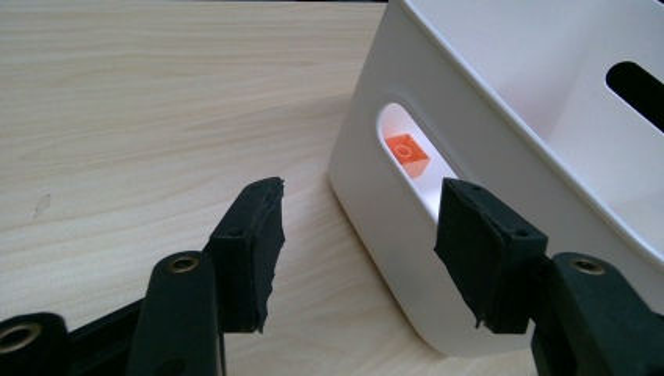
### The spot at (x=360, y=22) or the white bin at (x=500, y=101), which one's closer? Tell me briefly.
It's the white bin at (x=500, y=101).

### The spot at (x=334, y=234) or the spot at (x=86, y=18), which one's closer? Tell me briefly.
It's the spot at (x=334, y=234).

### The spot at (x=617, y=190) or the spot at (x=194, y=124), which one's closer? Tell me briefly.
It's the spot at (x=194, y=124).

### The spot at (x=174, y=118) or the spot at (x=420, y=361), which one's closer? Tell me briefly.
It's the spot at (x=420, y=361).

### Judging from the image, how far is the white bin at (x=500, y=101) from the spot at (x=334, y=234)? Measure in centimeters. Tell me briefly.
Approximately 15.1 cm.

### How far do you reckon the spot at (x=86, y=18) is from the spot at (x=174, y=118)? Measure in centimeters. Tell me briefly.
Close to 14.0 cm.

